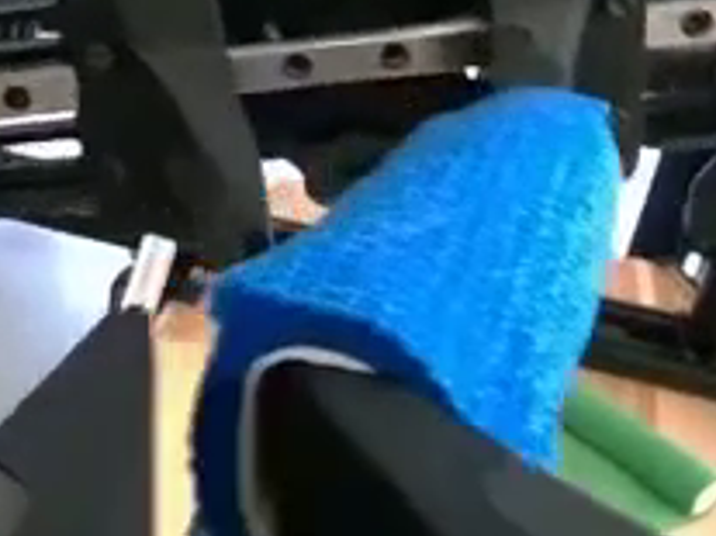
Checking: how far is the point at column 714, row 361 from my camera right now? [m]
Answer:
0.784 metres
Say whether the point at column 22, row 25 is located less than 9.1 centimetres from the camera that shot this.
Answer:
no
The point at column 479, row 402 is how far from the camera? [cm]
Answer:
9.5 centimetres
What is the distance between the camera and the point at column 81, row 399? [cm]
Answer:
8.3 centimetres
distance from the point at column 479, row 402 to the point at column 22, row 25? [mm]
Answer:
156 millimetres
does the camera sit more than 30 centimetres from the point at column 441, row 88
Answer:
no
